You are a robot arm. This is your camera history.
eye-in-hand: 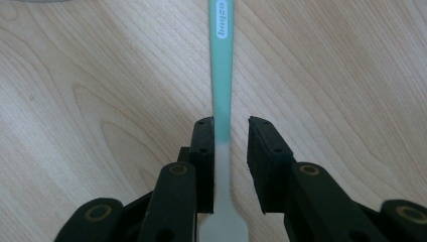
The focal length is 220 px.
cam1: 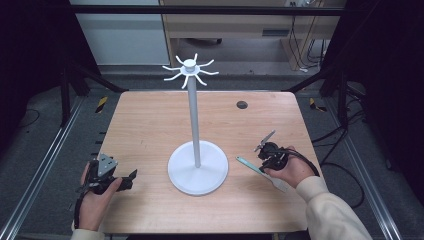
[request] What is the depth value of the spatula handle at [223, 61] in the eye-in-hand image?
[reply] About 5.4 in.
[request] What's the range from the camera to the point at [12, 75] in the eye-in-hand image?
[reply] About 5.3 in.
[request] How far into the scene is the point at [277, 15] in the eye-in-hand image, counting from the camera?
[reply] About 5.6 in.
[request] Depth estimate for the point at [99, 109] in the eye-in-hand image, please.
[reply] About 5.4 in.
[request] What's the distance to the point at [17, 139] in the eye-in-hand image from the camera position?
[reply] About 5.3 in.
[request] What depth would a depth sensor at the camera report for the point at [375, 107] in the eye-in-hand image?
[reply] About 5.9 in.
